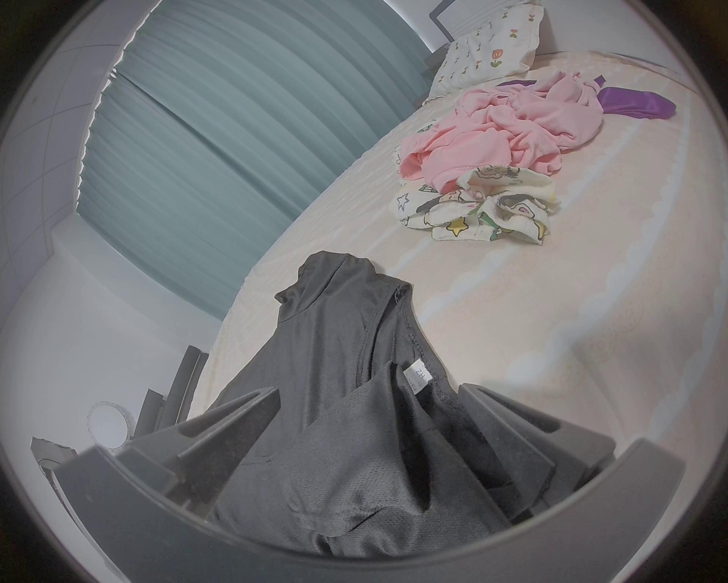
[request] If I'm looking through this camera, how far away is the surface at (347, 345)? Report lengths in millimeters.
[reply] 198 millimeters
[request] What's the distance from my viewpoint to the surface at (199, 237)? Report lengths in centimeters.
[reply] 148.6 centimeters
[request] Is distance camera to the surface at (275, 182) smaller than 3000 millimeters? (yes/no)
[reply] yes
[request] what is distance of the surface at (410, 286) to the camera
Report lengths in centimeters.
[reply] 18.4 centimeters
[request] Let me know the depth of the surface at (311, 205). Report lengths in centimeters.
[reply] 106.5 centimeters
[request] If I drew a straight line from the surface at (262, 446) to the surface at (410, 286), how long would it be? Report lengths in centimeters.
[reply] 26.3 centimeters
